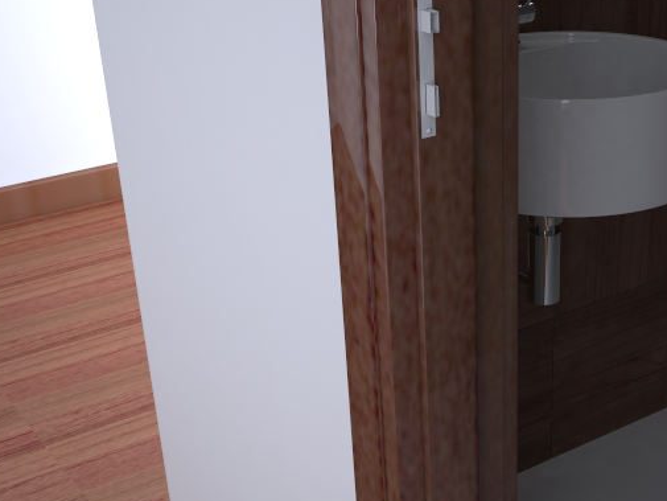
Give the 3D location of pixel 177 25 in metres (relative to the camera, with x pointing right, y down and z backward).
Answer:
(-0.18, -0.27, -1.45)

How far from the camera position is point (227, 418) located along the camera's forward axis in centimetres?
166

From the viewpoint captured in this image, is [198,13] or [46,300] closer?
[198,13]

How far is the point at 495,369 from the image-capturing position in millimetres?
1196

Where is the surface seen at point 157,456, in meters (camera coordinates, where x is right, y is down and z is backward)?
(-0.36, 0.42, -2.42)

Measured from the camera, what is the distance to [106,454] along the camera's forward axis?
2.44m

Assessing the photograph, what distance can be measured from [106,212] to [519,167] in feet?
7.81

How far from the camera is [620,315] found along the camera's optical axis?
89.8 inches

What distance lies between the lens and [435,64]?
100cm

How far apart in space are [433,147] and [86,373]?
1906mm

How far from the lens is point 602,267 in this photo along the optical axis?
2.21 metres

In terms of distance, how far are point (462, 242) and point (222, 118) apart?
435 mm

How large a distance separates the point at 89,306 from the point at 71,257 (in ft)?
1.19

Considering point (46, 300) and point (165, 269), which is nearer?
point (165, 269)

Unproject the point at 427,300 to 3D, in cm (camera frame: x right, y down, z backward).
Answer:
(9, 5, -108)

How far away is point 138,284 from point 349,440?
62 centimetres

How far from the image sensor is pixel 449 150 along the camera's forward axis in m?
1.04

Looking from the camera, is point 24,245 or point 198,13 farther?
point 24,245

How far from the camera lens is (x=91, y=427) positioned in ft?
8.35

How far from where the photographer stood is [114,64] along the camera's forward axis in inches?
66.0

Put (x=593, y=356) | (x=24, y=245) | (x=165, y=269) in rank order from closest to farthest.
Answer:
(x=165, y=269)
(x=593, y=356)
(x=24, y=245)

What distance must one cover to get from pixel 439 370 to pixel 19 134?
9.27 ft

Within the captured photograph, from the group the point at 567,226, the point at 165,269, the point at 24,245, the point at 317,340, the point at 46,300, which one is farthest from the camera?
the point at 24,245
